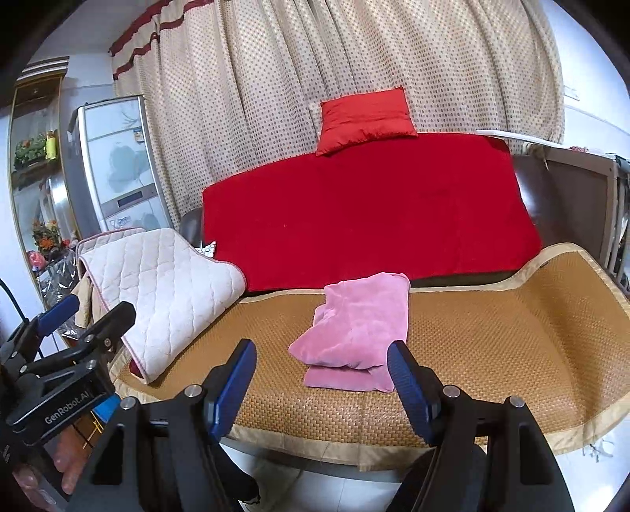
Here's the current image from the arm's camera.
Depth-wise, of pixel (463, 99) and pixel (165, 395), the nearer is pixel (165, 395).
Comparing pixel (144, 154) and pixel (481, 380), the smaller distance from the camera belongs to pixel (481, 380).
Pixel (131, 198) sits 1077 millimetres from the camera.
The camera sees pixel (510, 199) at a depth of 632 millimetres.
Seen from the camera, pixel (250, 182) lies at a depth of 1008 millimetres.
